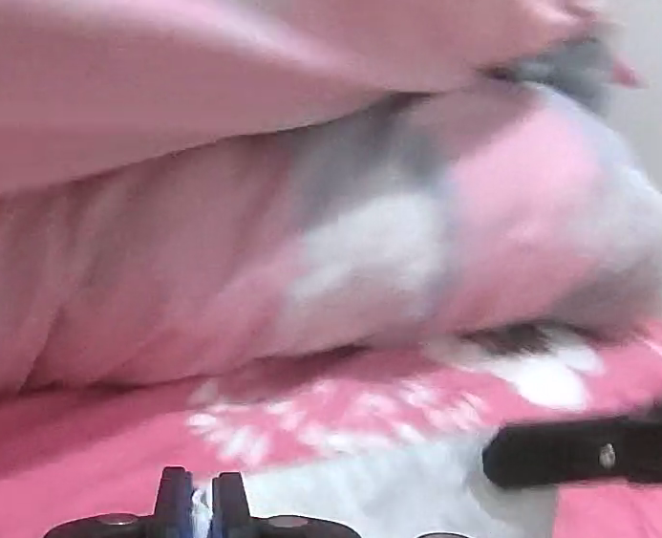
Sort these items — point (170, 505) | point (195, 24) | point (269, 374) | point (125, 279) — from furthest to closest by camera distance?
1. point (269, 374)
2. point (125, 279)
3. point (195, 24)
4. point (170, 505)

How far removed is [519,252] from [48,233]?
34.0 cm

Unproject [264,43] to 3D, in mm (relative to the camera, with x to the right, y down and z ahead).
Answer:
(-26, -94, 287)

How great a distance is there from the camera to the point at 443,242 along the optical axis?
17.96 inches

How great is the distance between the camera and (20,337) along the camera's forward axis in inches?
12.15

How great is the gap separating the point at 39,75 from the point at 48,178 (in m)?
0.064

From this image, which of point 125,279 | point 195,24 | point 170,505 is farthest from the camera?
point 125,279

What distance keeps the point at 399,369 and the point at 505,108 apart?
234 millimetres

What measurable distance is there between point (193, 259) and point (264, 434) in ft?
0.329

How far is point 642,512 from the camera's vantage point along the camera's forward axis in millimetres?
421

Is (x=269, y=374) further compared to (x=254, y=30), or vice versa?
(x=269, y=374)

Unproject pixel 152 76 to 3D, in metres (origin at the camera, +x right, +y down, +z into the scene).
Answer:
(-0.065, -0.073, 0.256)

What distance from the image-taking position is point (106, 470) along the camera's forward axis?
0.309 m

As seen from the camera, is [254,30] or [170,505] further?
[254,30]

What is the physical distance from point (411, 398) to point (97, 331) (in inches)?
8.40

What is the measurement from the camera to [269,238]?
375mm

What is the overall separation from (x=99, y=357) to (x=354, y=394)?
165 mm

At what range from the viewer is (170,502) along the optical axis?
0.118 metres

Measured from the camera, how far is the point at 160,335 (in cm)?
35.4

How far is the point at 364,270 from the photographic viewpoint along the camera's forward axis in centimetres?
41.4

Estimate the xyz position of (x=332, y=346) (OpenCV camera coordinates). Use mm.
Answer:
(1, 47, 437)

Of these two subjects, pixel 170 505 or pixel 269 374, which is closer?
pixel 170 505

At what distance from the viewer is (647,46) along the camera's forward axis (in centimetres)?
161.9
